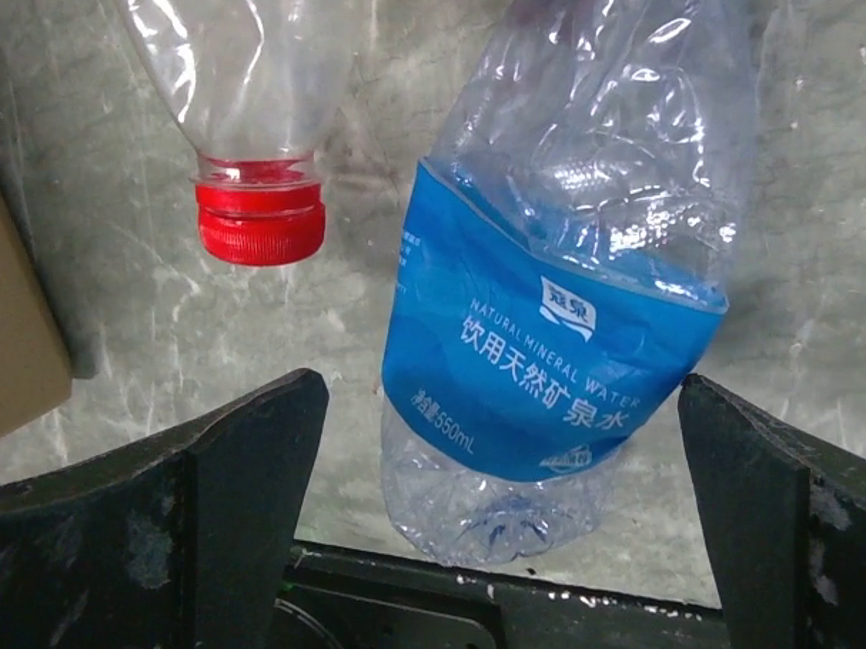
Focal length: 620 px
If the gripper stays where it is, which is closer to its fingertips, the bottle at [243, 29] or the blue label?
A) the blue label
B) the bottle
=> A
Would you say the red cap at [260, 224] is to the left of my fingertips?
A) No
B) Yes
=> B
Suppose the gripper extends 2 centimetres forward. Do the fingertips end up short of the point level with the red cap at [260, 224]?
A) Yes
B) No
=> A
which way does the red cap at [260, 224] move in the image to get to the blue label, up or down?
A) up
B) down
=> B
